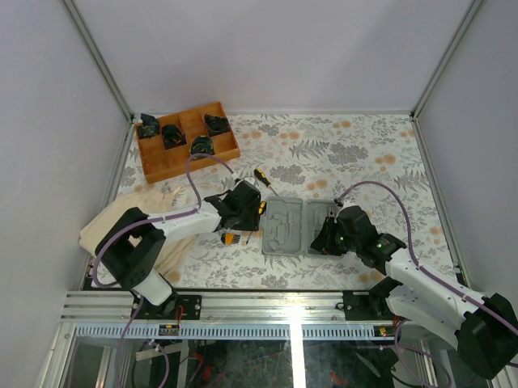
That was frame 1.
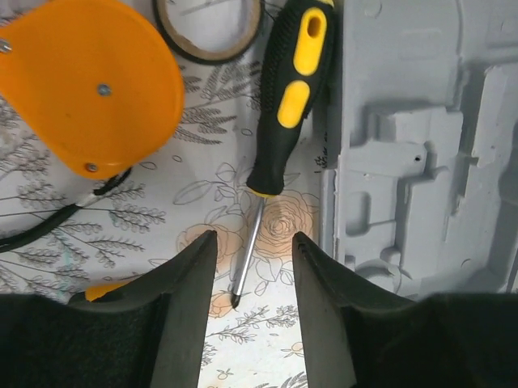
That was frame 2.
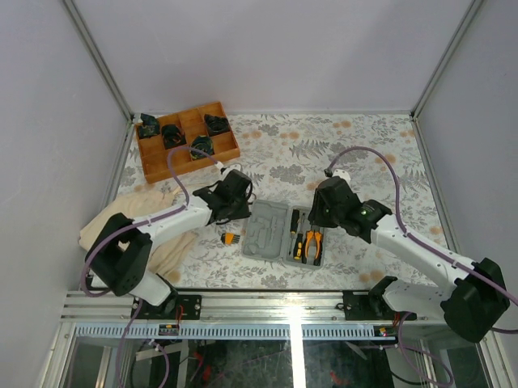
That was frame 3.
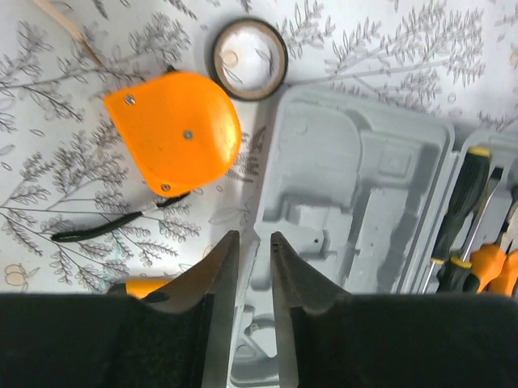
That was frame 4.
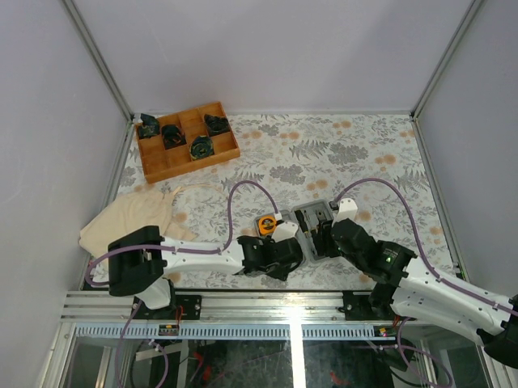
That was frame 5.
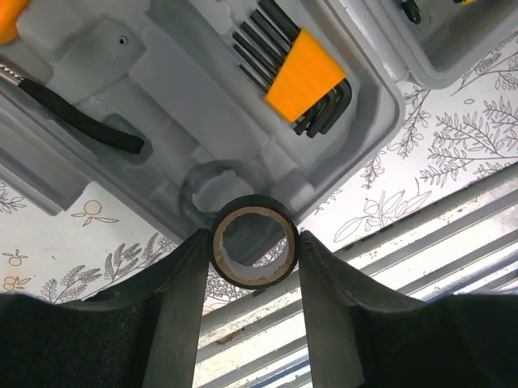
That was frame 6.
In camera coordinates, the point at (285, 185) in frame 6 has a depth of 15.9 cm.
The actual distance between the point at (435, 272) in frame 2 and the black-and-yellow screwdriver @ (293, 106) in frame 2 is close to 13.2 cm.
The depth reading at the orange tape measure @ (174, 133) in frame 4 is 15.6 cm.
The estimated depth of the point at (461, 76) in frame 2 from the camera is 15.3 cm.
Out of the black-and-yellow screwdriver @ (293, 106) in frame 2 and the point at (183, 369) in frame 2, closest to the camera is the point at (183, 369) in frame 2.
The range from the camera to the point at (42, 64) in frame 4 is 15.0 cm.
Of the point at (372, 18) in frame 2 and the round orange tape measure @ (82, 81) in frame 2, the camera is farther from the point at (372, 18) in frame 2.
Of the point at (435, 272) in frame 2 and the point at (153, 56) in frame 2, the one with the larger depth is the point at (435, 272) in frame 2.
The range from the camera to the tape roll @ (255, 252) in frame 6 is 16.0 cm.
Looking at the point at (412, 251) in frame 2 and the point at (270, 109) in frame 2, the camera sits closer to the point at (270, 109) in frame 2.
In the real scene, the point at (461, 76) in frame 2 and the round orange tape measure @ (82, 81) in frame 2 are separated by 16.9 cm, point to point.
